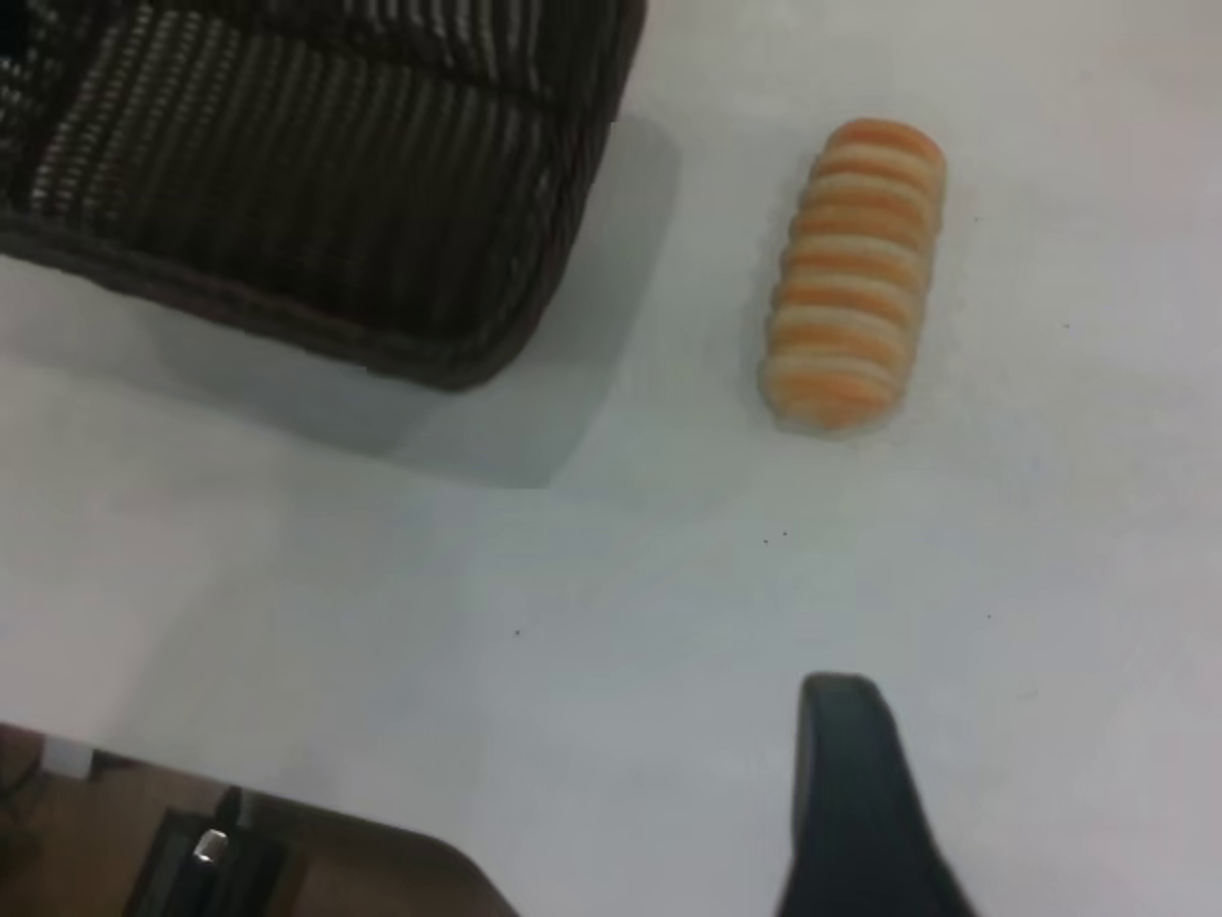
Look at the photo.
Q: Ignore everything else; how wide is the bread at pixel (852, 272)?
A: About 6.4 cm across.
Q: Work out how far the bread at pixel (852, 272) is from the camera's viewpoint.
A: Looks like 48.5 cm.
Q: Estimate the physical length of the bread at pixel (852, 272) from the picture.
A: I'd say 14.1 cm.
